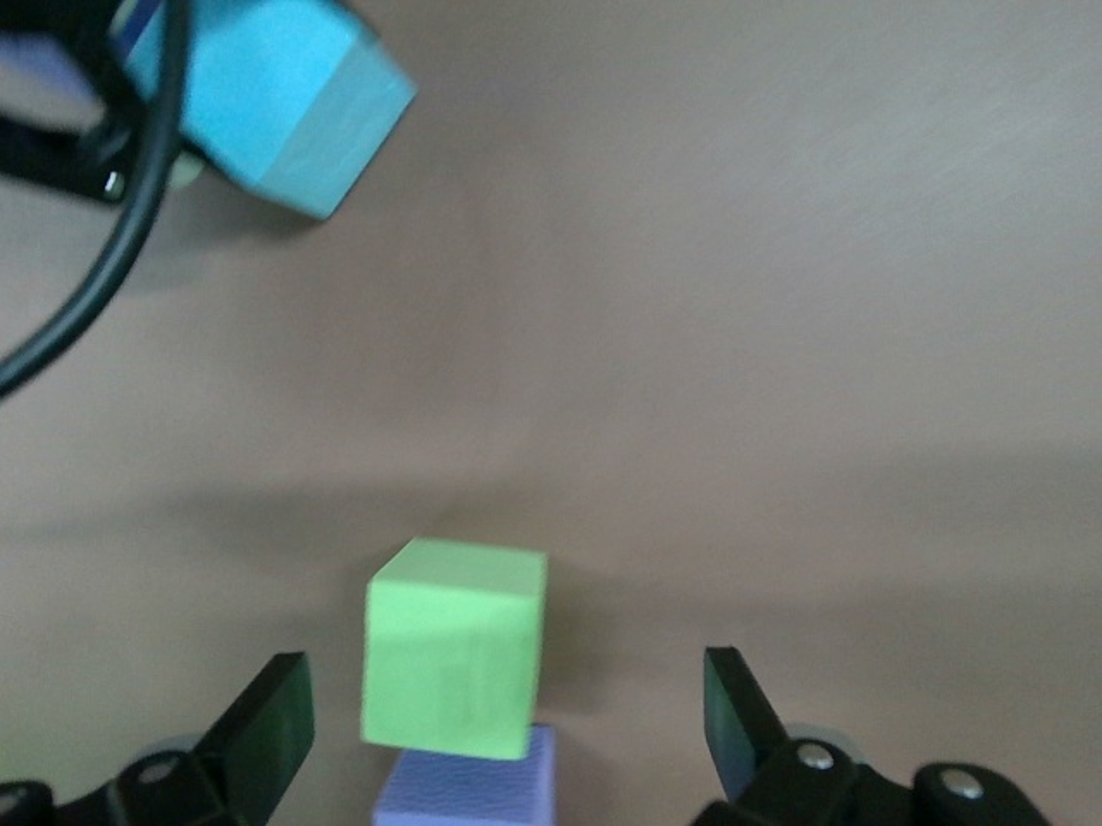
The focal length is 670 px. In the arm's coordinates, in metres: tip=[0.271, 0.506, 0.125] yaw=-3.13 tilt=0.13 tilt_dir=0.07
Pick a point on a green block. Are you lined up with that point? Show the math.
Green block: at (453, 606)
Where the gripper would land: (562, 524)
Offset right in the image ≈ -0.026 m
Offset up in the image ≈ -0.005 m
Image right, in the arm's axes = (cos(yaw), sin(yaw)) = (cos(-3.13), sin(-3.13)) = (-1.000, -0.012)
Image up, in the arm's axes = (-sin(yaw), cos(yaw)) = (0.012, -1.000)
Move = offset right * image right + offset up * image up = -0.026 * (-1.000, -0.012) + (-0.005) * (0.012, -1.000) = (0.026, 0.005) m
Goal = tip + move = (0.271, 0.506) + (0.026, 0.005) = (0.297, 0.511) m
Length of the move = sqrt(0.026^2 + 0.005^2) = 0.026 m
Lined up (within 0.02 m)? 0.026 >= 0.02, so no
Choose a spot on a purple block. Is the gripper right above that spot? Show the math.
Purple block: at (434, 790)
Where the gripper would land: (562, 524)
Offset right in the image ≈ -0.040 m
Offset up in the image ≈ -0.082 m
Image right, in the arm's axes = (cos(yaw), sin(yaw)) = (cos(-3.13), sin(-3.13)) = (-1.000, -0.012)
Image up, in the arm's axes = (-sin(yaw), cos(yaw)) = (0.012, -1.000)
Move = offset right * image right + offset up * image up = -0.040 * (-1.000, -0.012) + (-0.082) * (0.012, -1.000) = (0.039, 0.082) m
Goal = tip + move = (0.271, 0.506) + (0.039, 0.082) = (0.310, 0.588) m
Length of the move = sqrt(0.039^2 + 0.082^2) = 0.091 m
Lined up (within 0.02 m)? 0.091 >= 0.02, so no
